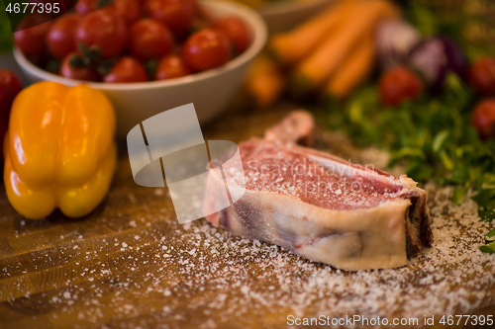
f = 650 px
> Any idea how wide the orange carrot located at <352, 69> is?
Close to 2.6 cm.
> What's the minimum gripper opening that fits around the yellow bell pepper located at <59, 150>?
roughly 8.1 cm
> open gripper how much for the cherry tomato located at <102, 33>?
It measures about 3.8 cm.
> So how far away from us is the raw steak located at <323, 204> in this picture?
About 42.7 cm from the camera.
